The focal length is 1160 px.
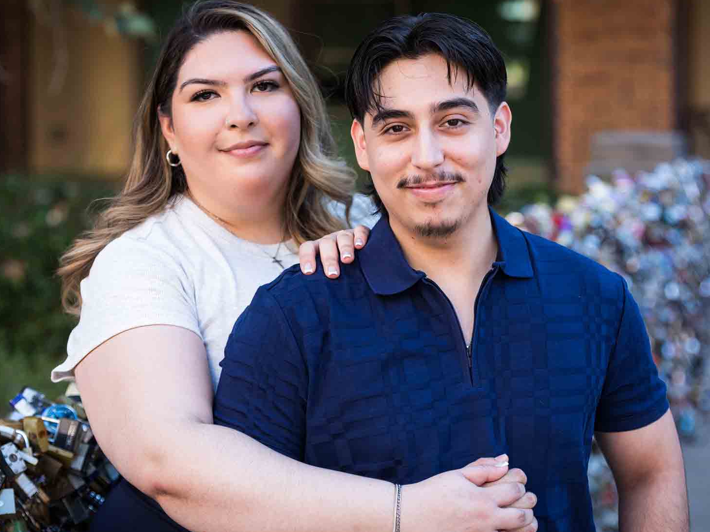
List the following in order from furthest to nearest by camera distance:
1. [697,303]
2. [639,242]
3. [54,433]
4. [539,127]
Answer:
[539,127], [697,303], [639,242], [54,433]

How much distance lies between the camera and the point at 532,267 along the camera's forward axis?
7.72ft

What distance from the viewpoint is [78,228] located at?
6.82 metres

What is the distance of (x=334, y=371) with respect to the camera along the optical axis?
7.07 feet

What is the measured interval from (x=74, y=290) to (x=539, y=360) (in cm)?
124

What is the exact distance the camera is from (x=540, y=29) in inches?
489

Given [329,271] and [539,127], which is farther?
[539,127]

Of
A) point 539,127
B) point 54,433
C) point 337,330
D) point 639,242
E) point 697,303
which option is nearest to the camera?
point 337,330

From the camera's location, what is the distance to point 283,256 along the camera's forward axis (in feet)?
9.17

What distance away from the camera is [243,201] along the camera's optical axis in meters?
2.73

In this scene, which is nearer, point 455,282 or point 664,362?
point 455,282

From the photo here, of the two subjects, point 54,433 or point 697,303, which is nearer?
point 54,433

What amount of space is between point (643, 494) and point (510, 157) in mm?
10237

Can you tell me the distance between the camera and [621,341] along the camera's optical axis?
2.37 metres

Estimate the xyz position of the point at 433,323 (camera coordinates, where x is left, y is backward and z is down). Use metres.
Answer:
(-0.15, -2.24, 0.11)

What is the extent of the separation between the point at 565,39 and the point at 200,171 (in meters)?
8.41

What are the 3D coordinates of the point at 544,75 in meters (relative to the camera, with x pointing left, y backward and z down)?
(-2.02, -12.37, -2.02)

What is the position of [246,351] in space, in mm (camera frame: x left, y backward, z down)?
(202, -2166, 160)

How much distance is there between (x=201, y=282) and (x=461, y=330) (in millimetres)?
641

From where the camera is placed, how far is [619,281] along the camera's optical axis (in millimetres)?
2405

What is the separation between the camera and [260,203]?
2781mm

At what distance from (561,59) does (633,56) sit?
64 centimetres

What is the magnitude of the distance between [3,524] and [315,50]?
1025 cm
